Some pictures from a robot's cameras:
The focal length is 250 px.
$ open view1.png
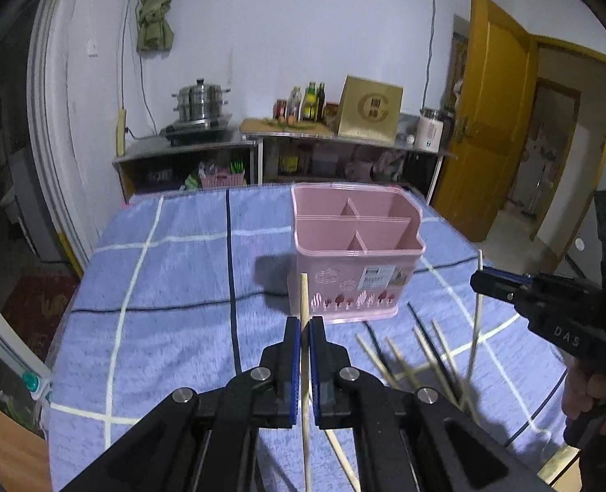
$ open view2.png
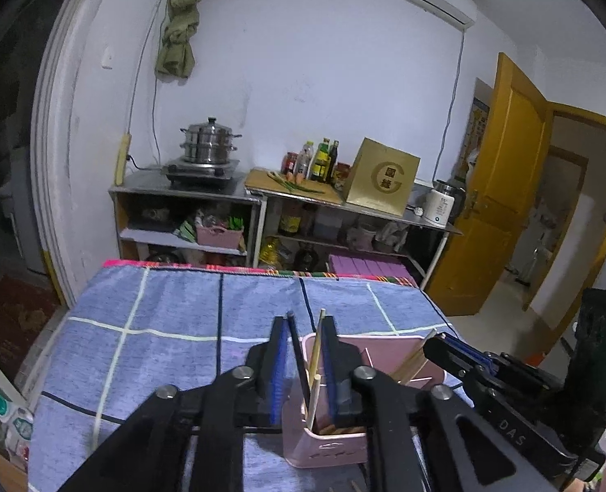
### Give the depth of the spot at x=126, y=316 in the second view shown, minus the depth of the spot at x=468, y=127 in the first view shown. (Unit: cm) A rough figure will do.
-85

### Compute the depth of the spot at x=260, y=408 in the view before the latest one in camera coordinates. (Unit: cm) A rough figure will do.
7

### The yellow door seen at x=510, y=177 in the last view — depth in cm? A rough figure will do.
120

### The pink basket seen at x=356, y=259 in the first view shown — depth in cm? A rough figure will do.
25

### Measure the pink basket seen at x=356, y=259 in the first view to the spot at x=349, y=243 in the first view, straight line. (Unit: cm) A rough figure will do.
4

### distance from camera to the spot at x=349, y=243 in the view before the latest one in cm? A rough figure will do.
29

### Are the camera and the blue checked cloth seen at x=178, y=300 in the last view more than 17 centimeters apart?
Yes

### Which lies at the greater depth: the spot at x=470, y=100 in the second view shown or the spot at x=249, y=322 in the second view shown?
spot at x=470, y=100 in the second view shown

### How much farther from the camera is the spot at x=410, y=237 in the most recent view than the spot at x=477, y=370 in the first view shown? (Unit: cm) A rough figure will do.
139

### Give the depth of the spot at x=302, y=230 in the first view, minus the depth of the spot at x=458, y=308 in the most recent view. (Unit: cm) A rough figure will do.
-142

